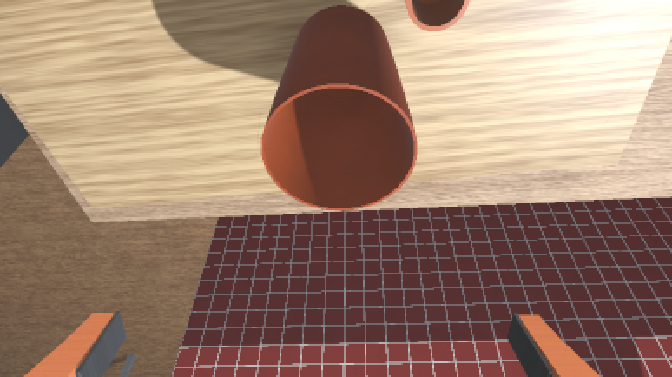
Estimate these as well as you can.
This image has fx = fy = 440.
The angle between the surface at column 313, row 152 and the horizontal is 86°.
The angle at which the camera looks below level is 48°.
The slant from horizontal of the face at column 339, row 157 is 86°.
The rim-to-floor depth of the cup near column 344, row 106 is 13 cm.
